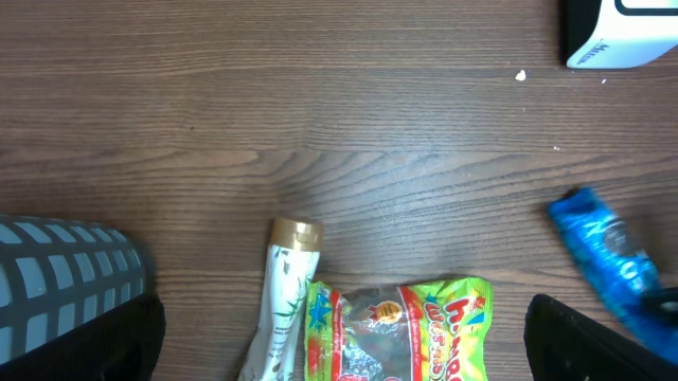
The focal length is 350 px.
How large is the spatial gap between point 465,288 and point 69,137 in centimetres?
42.5

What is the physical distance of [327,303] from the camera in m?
0.311

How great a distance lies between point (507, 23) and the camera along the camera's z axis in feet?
1.204

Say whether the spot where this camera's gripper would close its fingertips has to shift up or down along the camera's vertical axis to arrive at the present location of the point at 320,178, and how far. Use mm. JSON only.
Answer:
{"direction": "up", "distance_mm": 47}

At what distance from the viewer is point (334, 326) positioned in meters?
0.310

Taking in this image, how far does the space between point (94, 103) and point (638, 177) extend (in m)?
0.576

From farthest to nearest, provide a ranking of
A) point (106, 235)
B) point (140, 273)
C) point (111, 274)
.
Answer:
point (140, 273), point (106, 235), point (111, 274)

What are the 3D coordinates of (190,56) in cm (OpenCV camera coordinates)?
(-15.9, -14.2, 36.1)

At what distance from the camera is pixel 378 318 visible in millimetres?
305

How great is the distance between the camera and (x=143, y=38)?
0.361 metres

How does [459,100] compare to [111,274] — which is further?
[459,100]

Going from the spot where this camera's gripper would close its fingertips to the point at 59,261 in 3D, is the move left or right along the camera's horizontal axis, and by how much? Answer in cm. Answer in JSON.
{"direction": "left", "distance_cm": 17.3}

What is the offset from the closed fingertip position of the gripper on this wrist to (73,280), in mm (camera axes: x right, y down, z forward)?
(-170, 23, 122)

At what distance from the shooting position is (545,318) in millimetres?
78

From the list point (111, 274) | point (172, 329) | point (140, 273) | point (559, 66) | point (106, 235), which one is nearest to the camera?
point (111, 274)

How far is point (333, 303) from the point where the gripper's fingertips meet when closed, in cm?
22.5

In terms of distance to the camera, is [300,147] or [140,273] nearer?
[140,273]

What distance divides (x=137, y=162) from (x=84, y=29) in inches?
6.14

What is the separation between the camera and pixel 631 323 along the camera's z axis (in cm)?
32.0

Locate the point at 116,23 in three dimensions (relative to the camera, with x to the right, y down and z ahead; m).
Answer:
(-0.240, -0.179, 0.362)

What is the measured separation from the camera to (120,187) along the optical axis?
1.152 ft

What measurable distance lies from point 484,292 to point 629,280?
13.7 cm

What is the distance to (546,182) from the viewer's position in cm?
35.7

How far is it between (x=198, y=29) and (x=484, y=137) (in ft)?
1.060

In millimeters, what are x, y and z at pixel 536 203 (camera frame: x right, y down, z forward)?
(203, 13, 355)

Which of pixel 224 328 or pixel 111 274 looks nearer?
pixel 111 274

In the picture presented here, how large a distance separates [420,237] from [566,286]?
15.9 cm
